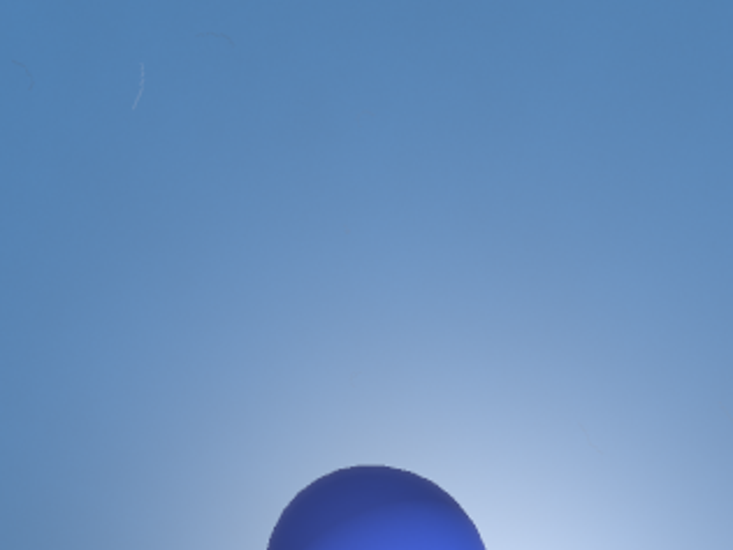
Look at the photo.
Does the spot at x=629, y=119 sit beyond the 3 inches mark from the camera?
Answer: yes
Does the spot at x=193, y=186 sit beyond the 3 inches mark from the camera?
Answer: yes
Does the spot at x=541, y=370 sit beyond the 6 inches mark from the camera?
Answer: yes
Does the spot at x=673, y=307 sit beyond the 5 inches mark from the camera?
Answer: yes
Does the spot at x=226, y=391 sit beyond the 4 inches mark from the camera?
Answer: yes
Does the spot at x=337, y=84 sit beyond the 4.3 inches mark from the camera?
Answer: yes
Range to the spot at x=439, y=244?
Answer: ~7.9 inches
